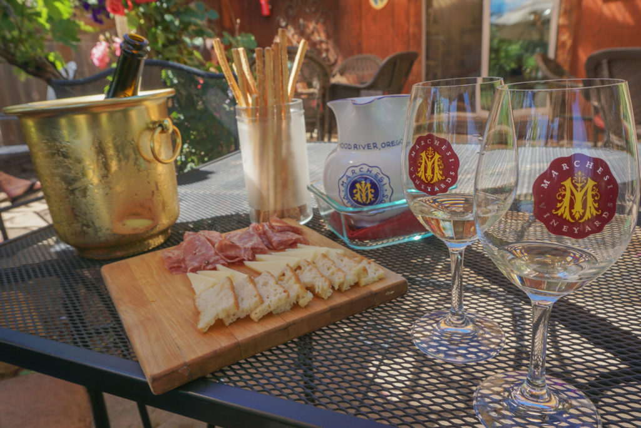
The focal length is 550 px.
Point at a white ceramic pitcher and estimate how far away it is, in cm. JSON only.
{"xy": [367, 153], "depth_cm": 57.5}
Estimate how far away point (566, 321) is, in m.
0.438
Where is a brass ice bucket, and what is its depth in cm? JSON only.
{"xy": [106, 169], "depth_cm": 54.9}
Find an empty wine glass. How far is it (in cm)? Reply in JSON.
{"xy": [448, 203], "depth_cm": 43.1}
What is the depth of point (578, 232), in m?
0.337
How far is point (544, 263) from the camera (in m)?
0.351
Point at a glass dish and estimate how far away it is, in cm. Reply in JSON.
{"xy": [375, 230], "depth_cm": 56.8}
